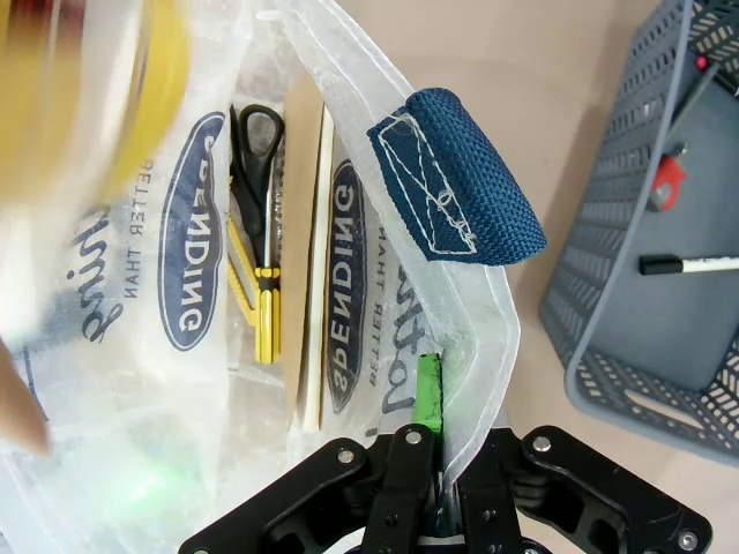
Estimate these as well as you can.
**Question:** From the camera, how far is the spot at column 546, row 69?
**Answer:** The depth is 0.284 meters.

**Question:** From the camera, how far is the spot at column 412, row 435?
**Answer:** The depth is 0.106 meters.

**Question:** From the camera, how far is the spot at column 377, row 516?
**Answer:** The depth is 0.079 meters.

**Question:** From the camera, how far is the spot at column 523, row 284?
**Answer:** The depth is 0.310 meters.

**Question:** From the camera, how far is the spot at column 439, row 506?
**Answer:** The depth is 0.094 meters.

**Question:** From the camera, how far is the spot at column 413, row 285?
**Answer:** The depth is 0.133 meters.

